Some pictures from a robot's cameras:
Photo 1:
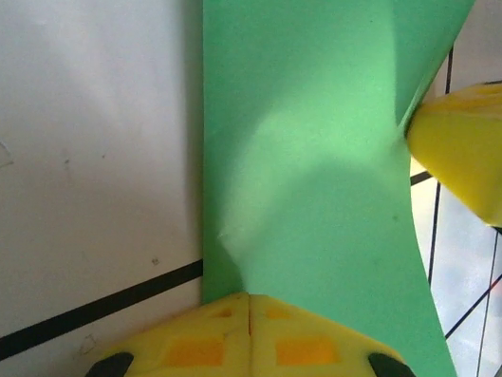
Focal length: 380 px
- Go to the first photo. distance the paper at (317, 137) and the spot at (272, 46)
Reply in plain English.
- It's about 0.028 m.
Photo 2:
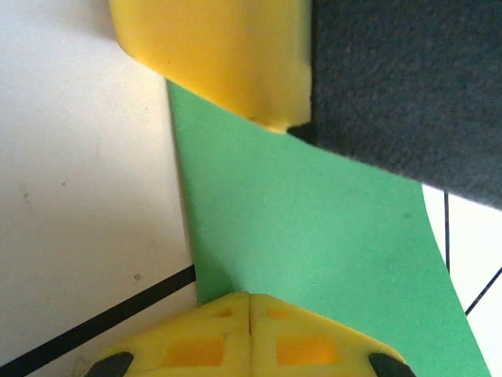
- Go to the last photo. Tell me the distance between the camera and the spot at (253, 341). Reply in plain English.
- That's 0.069 m.
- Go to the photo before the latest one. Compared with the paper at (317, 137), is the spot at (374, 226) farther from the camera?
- Yes.
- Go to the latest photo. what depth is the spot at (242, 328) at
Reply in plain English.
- The depth is 0.073 m.
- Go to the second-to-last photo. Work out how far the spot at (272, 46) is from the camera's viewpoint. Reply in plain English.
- Estimated at 0.085 m.
